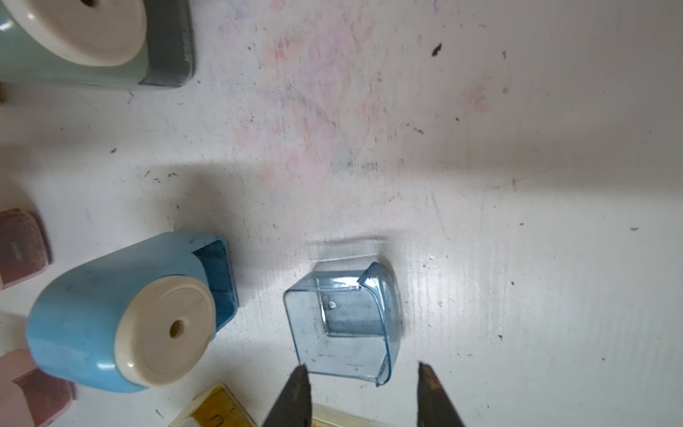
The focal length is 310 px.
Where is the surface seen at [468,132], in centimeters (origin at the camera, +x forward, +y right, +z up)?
(14.3, 6.1, 3.6)

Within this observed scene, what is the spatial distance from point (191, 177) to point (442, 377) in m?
0.19

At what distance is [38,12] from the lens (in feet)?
0.37

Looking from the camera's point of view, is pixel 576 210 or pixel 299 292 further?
pixel 299 292

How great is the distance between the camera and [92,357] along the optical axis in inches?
5.42

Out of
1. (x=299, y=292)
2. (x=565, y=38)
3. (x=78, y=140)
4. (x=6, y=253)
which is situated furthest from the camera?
(x=6, y=253)

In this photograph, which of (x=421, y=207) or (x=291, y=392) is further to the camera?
(x=421, y=207)

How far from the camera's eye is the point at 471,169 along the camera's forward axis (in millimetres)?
146

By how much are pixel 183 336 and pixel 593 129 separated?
21.0cm

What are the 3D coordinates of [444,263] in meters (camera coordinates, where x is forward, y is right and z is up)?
(0.162, 0.056, -0.025)

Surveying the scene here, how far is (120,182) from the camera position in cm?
22.1

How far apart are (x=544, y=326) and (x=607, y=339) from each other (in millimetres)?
29

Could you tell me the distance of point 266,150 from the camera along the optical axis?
0.588 ft

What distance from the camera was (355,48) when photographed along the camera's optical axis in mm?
150

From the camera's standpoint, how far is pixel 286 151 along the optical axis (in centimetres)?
17.5

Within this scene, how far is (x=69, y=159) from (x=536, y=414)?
13.44 inches

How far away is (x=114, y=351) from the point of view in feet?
0.45

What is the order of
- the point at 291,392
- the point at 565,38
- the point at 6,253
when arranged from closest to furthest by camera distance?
the point at 291,392 → the point at 565,38 → the point at 6,253

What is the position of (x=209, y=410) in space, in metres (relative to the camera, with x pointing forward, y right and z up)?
(0.231, -0.096, -0.135)

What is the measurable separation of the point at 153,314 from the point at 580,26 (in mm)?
216

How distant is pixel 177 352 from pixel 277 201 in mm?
87

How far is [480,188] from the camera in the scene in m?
0.15

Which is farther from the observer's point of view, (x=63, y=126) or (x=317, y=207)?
(x=63, y=126)
